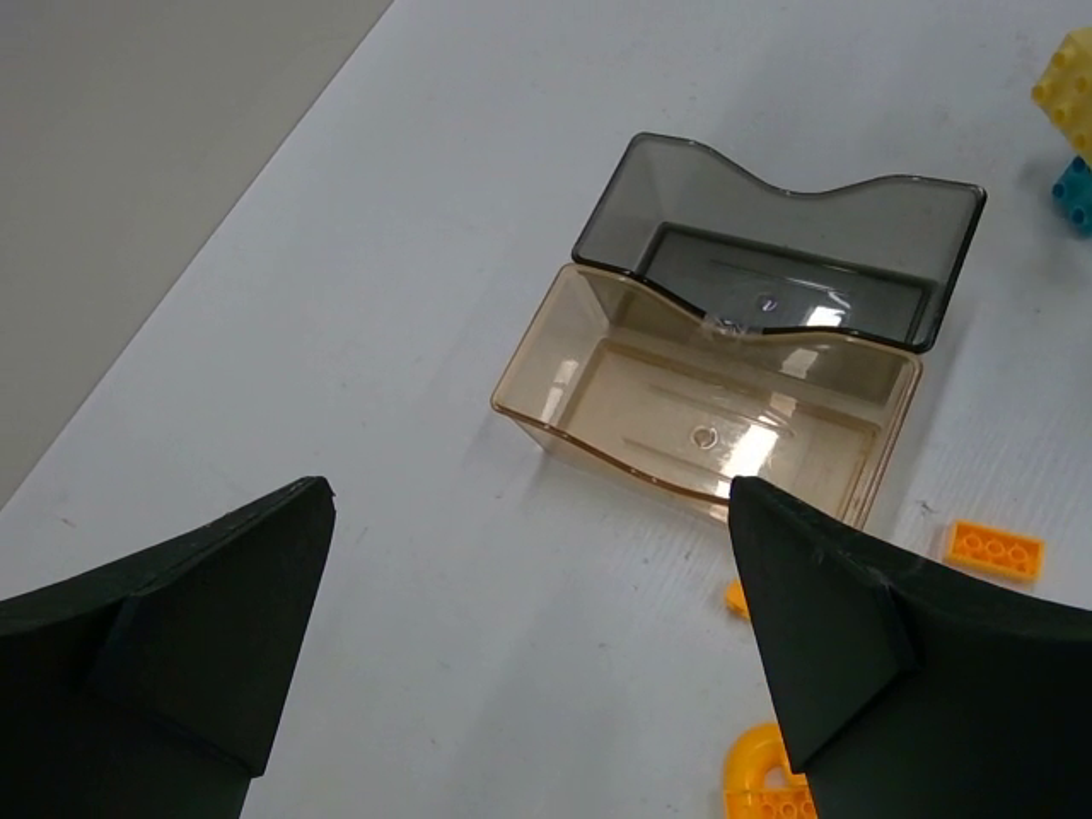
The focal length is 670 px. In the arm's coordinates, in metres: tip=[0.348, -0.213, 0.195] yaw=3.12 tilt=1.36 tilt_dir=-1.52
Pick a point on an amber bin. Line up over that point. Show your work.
Amber bin: at (679, 401)
Spot straight below the gripper: (668, 620)
Error right in the picture ≈ 0.016 m
Error up in the picture ≈ 0.106 m
Picture right, in the arm's axes = (cos(yaw), sin(yaw)) = (cos(3.12), sin(3.12)) = (-1.000, 0.022)
Picture up, in the arm's axes = (-sin(yaw), cos(yaw)) = (-0.022, -1.000)
Move = error right × picture right + error up × picture up = 0.016 × (-1.000, 0.022) + 0.106 × (-0.022, -1.000) = (-0.018, -0.106) m
Target = tip + move = (0.348, -0.213) + (-0.018, -0.106) = (0.330, -0.319) m
Distance to move = √((-0.018)² + (-0.106)²) = 0.108 m
Lined up before the move (within 0.02 m)? 0.108 ≥ 0.02, so no
